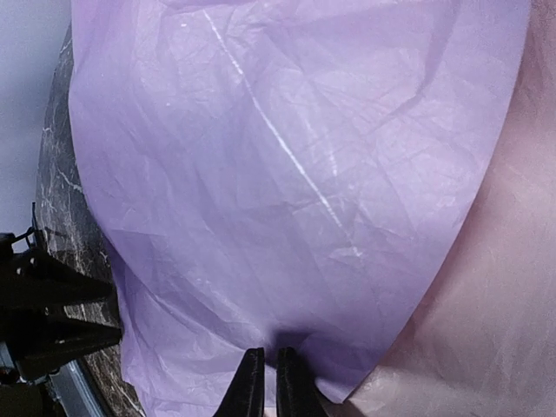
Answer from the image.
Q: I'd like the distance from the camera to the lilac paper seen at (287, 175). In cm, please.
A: 8.6 cm
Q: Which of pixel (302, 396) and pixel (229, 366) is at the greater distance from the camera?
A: pixel (229, 366)
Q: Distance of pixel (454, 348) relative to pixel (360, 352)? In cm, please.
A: 2.8 cm
